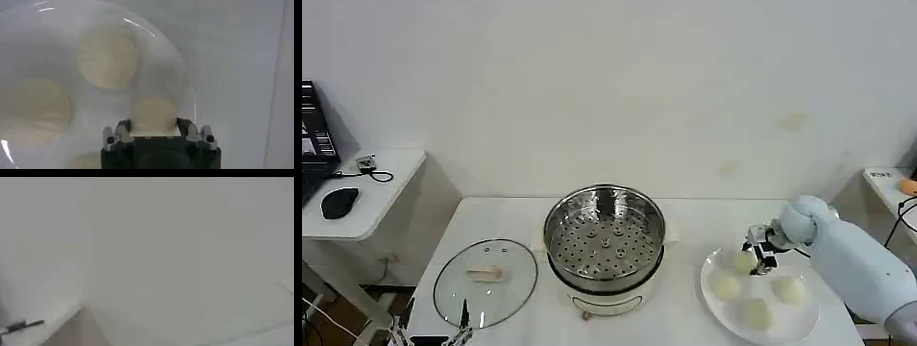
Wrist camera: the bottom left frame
From the look of it, point 135,188 is 723 millimetres from the camera.
From the look of it, point 269,294 is 713 millimetres from the camera.
The image puts point 181,183 at a depth of 704 millimetres.
The distance from point 167,282 to point 269,294 is 229 millimetres.
From the lens, point 60,289 is about 801 millimetres away.
Relative to the camera, point 3,281 sits at a depth of 826 millimetres.
The camera sees point 167,282 at a depth of 748 millimetres.
The Euclidean distance from point 135,188 to point 3,281 measures 430 millimetres.
